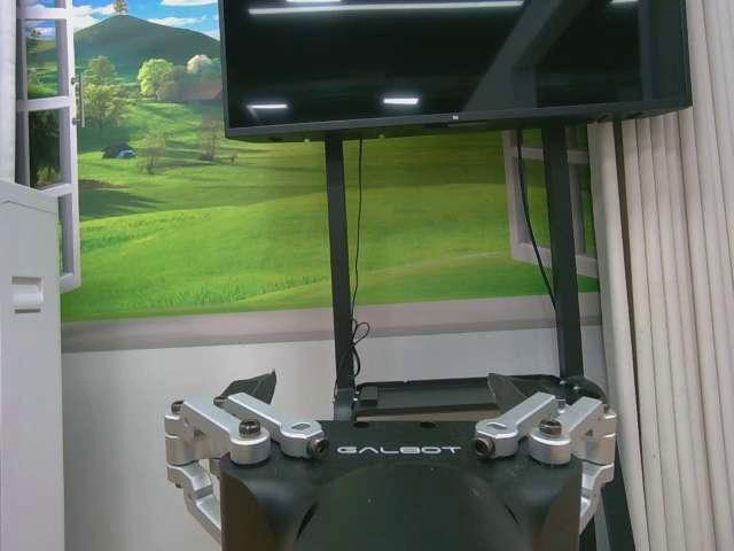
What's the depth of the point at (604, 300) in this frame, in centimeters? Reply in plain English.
From the viewpoint of this photo, the point at (604, 300) is 103 cm away.

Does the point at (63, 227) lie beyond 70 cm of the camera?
yes

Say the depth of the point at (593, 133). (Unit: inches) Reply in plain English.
The depth of the point at (593, 133) is 41 in.

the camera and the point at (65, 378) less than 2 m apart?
yes

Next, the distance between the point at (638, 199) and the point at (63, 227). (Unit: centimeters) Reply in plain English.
Straight-line distance, the point at (638, 199) to the point at (63, 227): 143 cm.

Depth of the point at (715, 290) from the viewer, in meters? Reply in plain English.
The range from the camera to the point at (715, 290) is 0.95 m.

